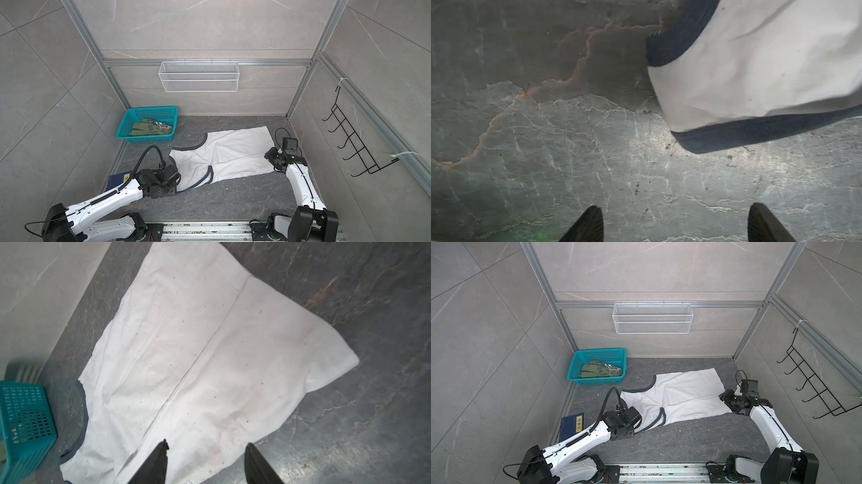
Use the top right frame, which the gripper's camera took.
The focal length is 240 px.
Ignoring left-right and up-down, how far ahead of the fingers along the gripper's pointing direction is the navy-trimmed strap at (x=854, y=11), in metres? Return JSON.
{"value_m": 0.099}
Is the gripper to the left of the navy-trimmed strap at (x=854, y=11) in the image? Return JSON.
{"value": true}
